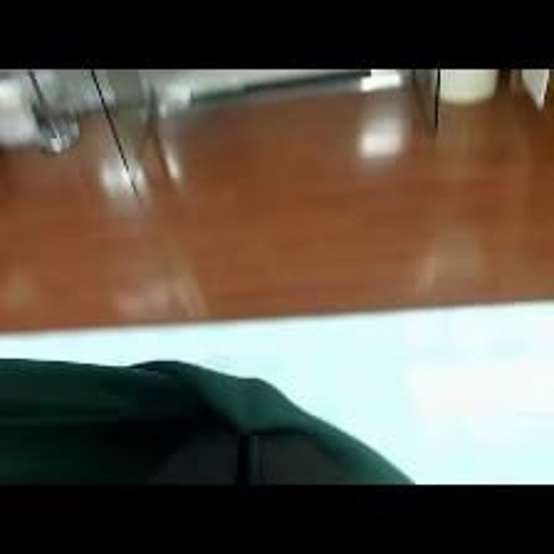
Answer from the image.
I need to know which of the point at x=446, y=283 and the point at x=82, y=258 is farther from the camera.
a) the point at x=82, y=258
b) the point at x=446, y=283
Answer: a
In this picture, how far from the camera is the point at x=347, y=179?
a) 156.6 cm
b) 105.7 cm
Answer: b
Say the depth of the point at x=40, y=191.
a) 123.4 cm
b) 243.6 cm
Answer: a
Please identify which of the point at x=273, y=354 and the point at x=75, y=285 is nearest the camera.
a) the point at x=273, y=354
b) the point at x=75, y=285
Answer: a
Is the point at x=362, y=354 nearer than 100 cm to the camera or not?
a) Yes
b) No
Answer: a
how far away is the point at x=82, y=258 from the point at x=273, y=354
a) 44.2 cm
b) 93.2 cm
Answer: a
